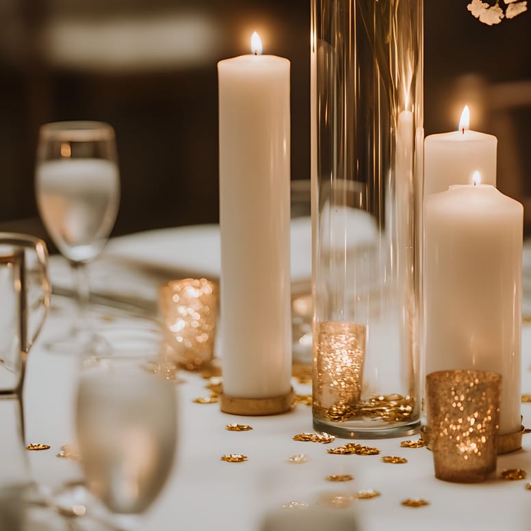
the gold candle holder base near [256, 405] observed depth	4.5 ft
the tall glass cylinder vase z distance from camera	4.3 ft
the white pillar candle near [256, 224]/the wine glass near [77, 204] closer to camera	the white pillar candle
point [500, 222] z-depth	4.2 ft
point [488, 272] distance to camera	4.2 ft
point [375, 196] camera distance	4.3 ft
